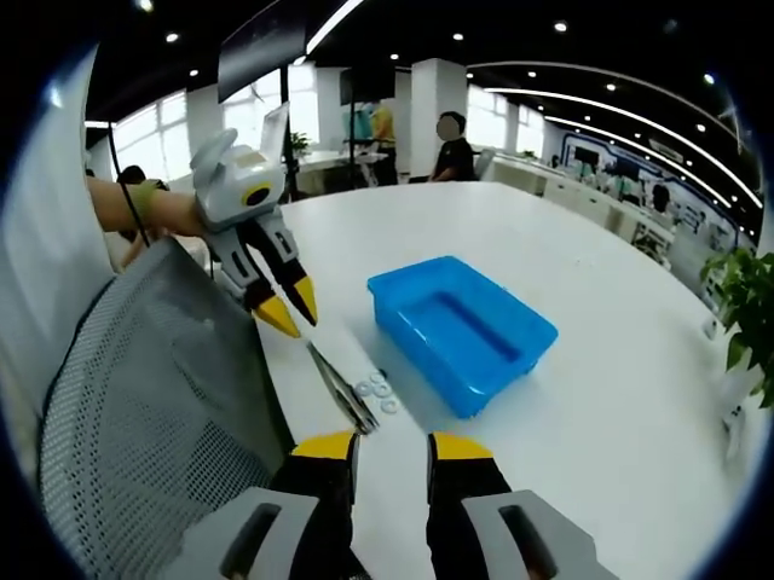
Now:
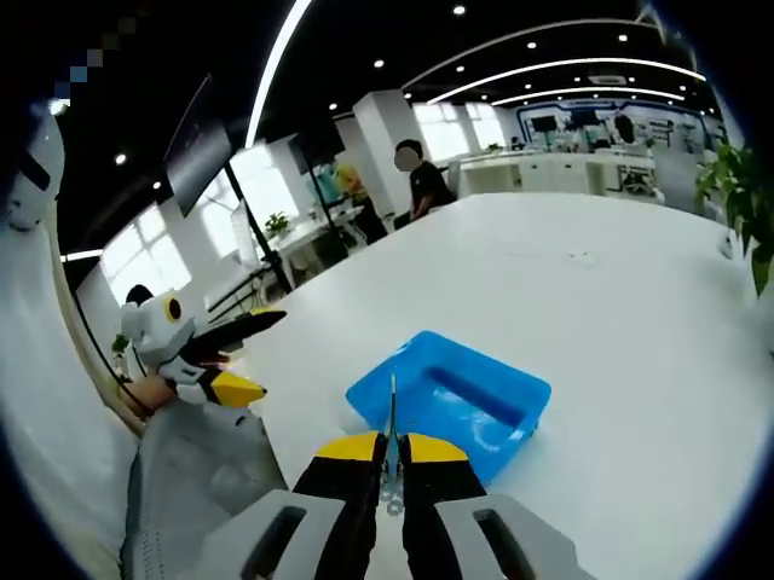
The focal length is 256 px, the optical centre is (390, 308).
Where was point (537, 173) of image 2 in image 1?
[561, 193]
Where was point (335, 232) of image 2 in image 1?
[351, 169]
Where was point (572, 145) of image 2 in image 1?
[604, 187]
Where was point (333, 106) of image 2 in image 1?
[394, 57]
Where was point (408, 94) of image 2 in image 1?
[470, 74]
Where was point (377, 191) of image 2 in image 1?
[403, 148]
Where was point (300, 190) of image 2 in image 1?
[332, 120]
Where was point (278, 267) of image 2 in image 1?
[293, 177]
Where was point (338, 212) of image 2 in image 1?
[360, 151]
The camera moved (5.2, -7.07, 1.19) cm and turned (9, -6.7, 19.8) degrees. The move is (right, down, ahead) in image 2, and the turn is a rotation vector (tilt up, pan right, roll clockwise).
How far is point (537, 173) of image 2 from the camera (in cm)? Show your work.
Match in image 1: (561, 193)
Lens distortion: too large to triangulate
Depth by eye ≈ 196.5 cm
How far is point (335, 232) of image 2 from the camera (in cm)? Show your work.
Match in image 1: (351, 169)
Lens distortion: too large to triangulate
Depth by eye ≈ 192.1 cm
